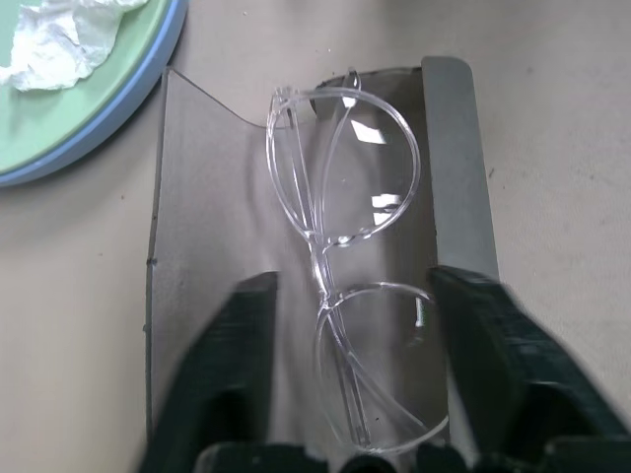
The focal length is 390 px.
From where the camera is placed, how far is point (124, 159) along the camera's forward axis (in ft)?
0.574

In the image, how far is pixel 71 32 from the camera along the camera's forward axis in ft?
0.597

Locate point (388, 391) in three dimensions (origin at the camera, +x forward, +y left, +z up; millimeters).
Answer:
(137, -26, -54)

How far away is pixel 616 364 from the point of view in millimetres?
122

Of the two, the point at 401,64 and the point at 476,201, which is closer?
the point at 476,201

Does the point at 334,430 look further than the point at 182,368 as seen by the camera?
Yes

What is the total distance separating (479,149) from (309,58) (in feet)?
0.282

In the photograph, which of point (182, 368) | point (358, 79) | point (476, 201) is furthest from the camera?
point (358, 79)

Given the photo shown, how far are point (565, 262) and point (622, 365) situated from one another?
0.036 meters

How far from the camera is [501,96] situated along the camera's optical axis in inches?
5.70

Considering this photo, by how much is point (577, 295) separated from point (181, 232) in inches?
5.18

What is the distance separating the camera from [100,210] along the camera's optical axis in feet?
0.572

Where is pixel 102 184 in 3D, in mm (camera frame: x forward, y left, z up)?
(176, 97, 25)

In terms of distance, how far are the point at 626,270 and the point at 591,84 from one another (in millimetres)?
68

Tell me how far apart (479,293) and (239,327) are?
2.07 inches

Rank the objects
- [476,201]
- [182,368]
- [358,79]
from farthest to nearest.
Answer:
[358,79]
[476,201]
[182,368]

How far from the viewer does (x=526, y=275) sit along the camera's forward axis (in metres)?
0.132

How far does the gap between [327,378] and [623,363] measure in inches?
3.79

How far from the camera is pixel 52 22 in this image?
18.4cm

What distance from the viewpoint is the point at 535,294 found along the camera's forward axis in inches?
5.15

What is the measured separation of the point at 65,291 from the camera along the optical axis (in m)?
0.172

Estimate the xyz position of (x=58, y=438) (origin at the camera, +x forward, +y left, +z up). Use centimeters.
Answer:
(16.0, 10.7, -8.3)

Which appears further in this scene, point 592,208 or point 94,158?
point 94,158
